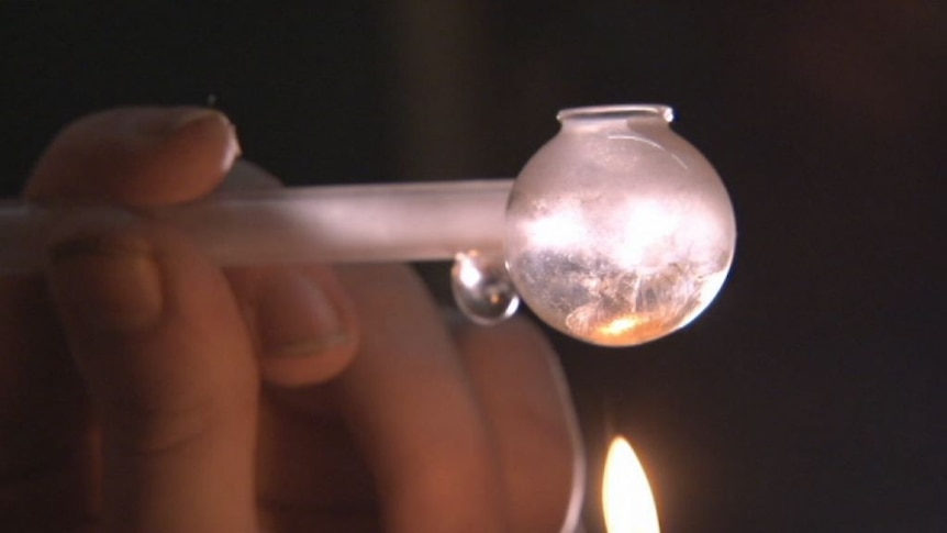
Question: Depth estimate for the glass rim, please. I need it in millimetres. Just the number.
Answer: 228

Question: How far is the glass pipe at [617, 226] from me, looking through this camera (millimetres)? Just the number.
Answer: 218

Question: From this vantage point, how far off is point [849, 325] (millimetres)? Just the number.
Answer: 301

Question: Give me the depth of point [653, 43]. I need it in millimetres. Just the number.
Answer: 289

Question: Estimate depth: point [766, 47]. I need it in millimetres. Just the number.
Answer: 292

